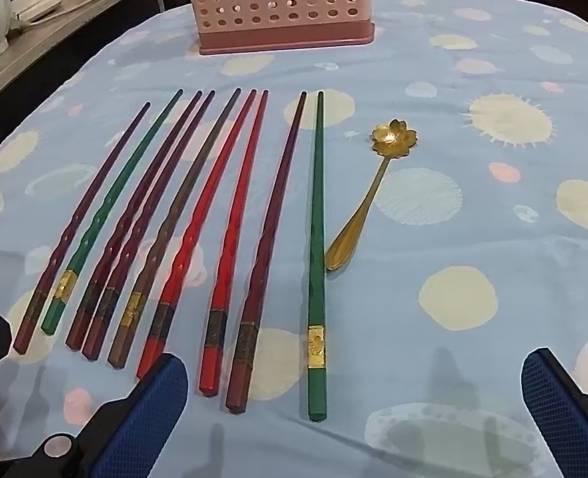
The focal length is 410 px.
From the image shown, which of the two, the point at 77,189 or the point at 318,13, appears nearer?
the point at 77,189

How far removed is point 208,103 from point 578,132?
0.287m

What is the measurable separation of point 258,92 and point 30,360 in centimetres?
25.5

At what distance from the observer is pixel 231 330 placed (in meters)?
0.182

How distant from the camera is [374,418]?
0.144 meters

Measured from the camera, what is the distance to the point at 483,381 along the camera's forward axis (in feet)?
0.473

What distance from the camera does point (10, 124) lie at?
23.83 inches

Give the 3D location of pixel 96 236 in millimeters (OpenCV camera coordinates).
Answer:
(-125, -2, 240)

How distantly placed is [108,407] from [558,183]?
24.5cm

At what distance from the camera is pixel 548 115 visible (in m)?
0.252

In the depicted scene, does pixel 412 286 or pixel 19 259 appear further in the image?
pixel 19 259

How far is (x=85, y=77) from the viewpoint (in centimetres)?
44.1

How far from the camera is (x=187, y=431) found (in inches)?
5.99

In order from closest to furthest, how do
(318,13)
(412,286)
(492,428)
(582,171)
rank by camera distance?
(492,428) → (412,286) → (582,171) → (318,13)

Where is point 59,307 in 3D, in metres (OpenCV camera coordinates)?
(-0.135, 0.038, 0.206)

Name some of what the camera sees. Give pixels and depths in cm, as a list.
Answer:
- gold flower-bowl spoon [371,188]: 22.8 cm

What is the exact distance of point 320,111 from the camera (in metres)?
0.284

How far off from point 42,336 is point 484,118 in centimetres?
31.1
